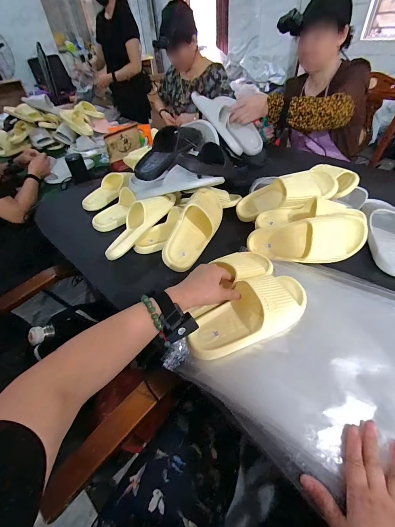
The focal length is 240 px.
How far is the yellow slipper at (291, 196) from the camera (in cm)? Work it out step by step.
Edges: (235, 210), (335, 179)
Actual span across the line of sight ≈ 27.4 cm
Span in the image = sqrt((335 - 235)^2 + (210 - 179)^2) = 105 px
Depth = focal length * actual span / span in the image = 240 * 27.4 / 105 = 62.6 cm
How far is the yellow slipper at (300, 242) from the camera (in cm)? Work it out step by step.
Edges: (248, 249), (368, 232)
Actual span across the line of sight ≈ 27.2 cm
Span in the image = sqrt((368 - 248)^2 + (249 - 232)^2) = 121 px
Depth = focal length * actual span / span in the image = 240 * 27.2 / 121 = 54.0 cm
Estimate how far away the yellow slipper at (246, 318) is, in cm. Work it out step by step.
Edges: (187, 339), (304, 290)
Actual span across the line of sight ≈ 23.5 cm
Span in the image = sqrt((304 - 187)^2 + (339 - 290)^2) = 127 px
Depth = focal length * actual span / span in the image = 240 * 23.5 / 127 = 44.4 cm
